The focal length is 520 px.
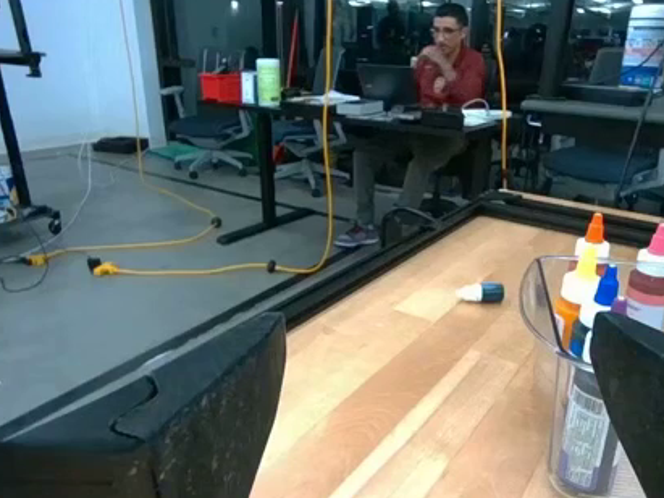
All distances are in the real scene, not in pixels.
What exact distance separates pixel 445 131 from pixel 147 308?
1471mm

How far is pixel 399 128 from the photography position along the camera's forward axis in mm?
2113

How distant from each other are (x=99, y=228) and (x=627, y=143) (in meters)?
3.058

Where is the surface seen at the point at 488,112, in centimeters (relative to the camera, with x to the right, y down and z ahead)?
(73.5, -64.0, 237.3)

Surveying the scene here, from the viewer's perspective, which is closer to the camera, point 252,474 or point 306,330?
point 252,474

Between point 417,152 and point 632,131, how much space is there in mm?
1445

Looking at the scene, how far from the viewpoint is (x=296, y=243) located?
309.7 cm

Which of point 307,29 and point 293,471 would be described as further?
point 307,29

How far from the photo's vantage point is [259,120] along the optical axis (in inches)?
121.18

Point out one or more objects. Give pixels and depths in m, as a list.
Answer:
- table [375,308]: 0.529 m
- tray [575,456]: 0.288 m

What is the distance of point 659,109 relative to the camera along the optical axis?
971mm

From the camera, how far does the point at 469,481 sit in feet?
1.034

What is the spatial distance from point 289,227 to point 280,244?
0.320 metres

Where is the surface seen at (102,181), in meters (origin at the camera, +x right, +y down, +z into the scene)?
(-1.749, -0.519, 4.256)

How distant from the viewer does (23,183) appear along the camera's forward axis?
3.250 meters

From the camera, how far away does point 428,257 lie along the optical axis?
25.54 inches

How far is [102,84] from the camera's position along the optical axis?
4674 mm

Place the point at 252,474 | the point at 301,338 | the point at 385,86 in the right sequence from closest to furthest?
the point at 252,474
the point at 301,338
the point at 385,86
